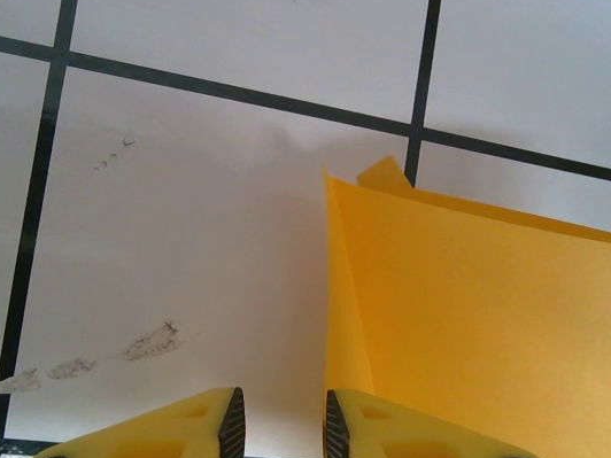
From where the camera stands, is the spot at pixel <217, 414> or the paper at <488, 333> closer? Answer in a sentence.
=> The spot at pixel <217, 414> is the nearer one.
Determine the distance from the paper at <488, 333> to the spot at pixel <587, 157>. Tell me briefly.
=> Around 7 cm.
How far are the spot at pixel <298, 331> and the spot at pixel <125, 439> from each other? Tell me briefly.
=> Approximately 6 cm.
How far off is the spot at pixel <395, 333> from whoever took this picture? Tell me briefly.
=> 13 cm, roughly.
